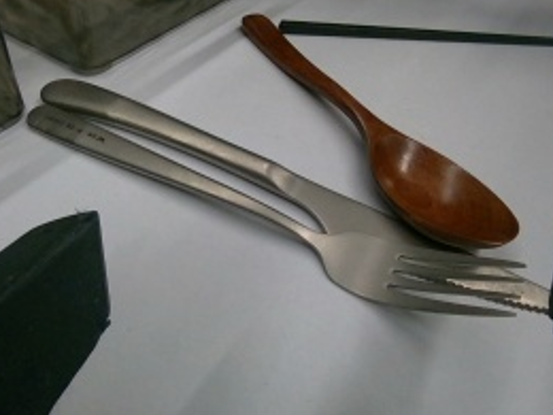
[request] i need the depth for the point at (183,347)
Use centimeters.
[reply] It's about 13.8 cm away.
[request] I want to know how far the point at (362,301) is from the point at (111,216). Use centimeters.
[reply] Around 9.3 cm.
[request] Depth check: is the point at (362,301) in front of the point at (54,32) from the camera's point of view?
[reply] yes
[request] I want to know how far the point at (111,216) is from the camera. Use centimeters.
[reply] Looks like 16.7 cm.
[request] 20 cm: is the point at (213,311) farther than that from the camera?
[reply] no
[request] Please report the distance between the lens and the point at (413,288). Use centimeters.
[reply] Its depth is about 15.9 cm.
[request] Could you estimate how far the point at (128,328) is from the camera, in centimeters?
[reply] Roughly 14.0 cm from the viewpoint.
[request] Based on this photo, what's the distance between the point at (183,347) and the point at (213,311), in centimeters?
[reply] Best guess: 1.5 cm.
